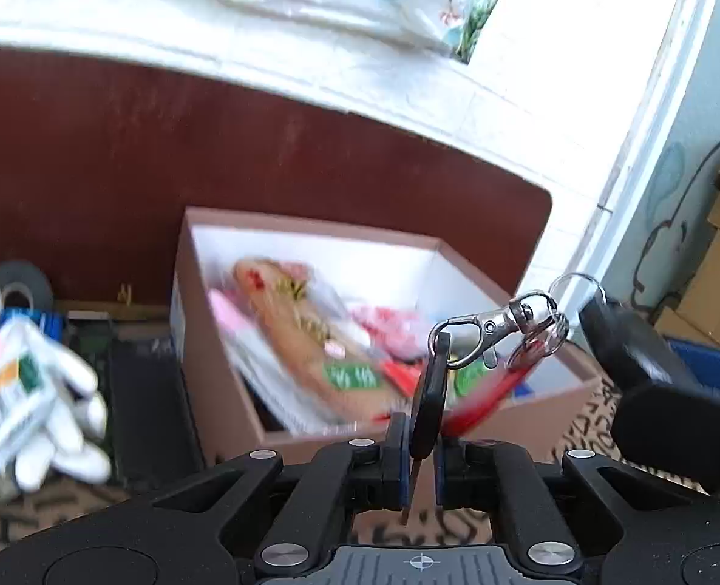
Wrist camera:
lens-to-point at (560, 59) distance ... 0.552 metres
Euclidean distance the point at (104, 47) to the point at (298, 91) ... 0.200 metres
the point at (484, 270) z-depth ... 0.619 metres
